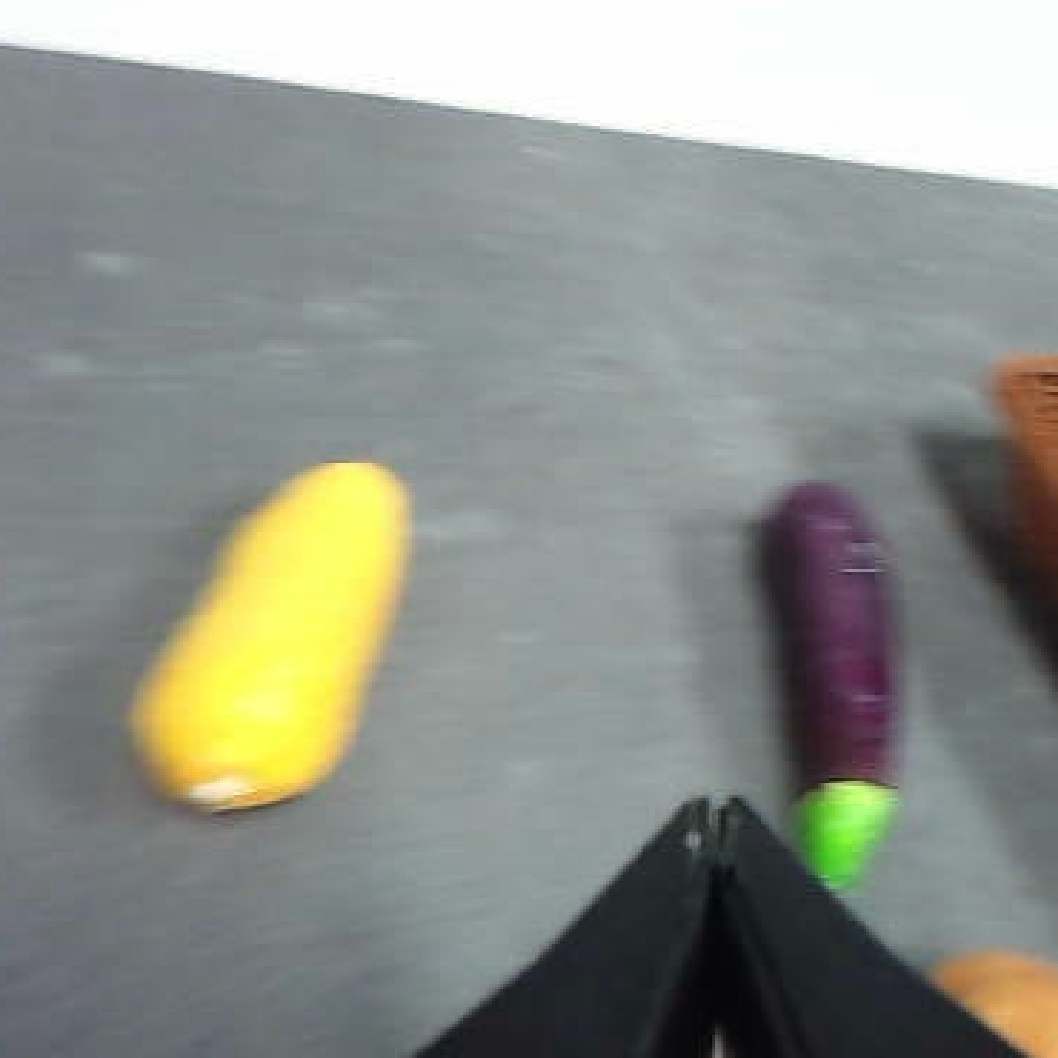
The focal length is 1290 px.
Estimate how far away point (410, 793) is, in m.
0.360
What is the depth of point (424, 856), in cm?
34.6
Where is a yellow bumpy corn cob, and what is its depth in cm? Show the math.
Location: (250, 699)
Opposite edges: (205, 589), (367, 686)
Span in pixels = √((367 − 205)² + (686 − 589)²) = 189 px
Actual span ≈ 5.1 cm
Depth = focal length × actual span ÷ span in pixels = 1290 × 5.1 ÷ 189 = 34.8 cm
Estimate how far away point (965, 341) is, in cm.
68.6
